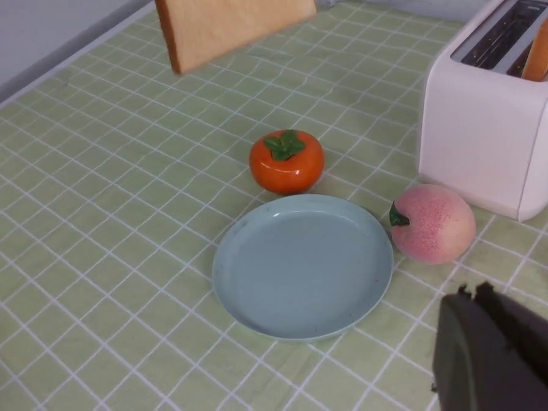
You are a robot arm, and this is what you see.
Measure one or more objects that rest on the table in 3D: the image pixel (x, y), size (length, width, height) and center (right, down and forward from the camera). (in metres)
1. pink peach: [431, 224], [0.070, 0.062, 0.072], [0.152, 0.029, 0.547] m
2. blue-gray plate: [304, 267], [0.179, 0.171, 0.017], [0.029, 0.060, 0.587] m

